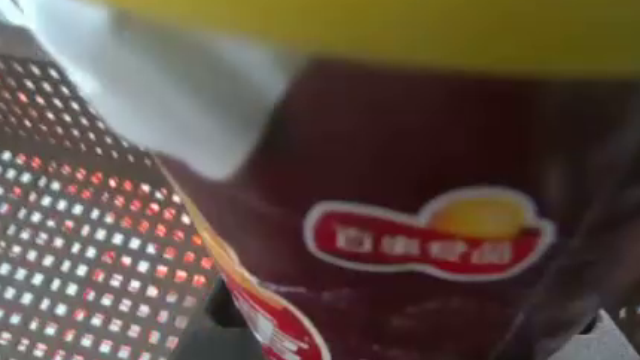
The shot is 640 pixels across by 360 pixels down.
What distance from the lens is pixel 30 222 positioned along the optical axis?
0.29m

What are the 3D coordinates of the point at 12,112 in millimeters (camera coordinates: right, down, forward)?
(-176, -39, 290)

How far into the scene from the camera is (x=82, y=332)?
0.26m

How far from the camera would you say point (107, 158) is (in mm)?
293

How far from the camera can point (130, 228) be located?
0.28 meters

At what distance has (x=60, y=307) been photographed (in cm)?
26.5

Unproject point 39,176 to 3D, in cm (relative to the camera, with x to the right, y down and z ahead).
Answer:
(-17.2, -0.2, 30.6)

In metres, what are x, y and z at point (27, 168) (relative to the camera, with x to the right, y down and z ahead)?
(-0.181, -0.007, 0.311)

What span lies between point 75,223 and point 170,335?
0.09 meters

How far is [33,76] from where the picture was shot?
0.26 metres

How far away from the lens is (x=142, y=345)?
0.813ft

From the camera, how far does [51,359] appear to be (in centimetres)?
25.0

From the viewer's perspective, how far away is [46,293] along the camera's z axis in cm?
26.8
